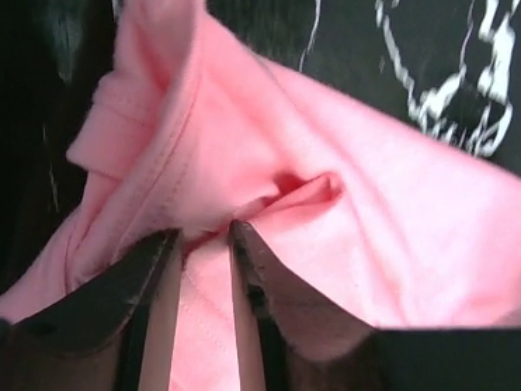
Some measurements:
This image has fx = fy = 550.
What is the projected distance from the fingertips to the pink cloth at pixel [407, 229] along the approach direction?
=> about 2.5 cm
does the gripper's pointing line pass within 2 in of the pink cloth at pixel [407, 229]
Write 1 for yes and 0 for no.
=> 0
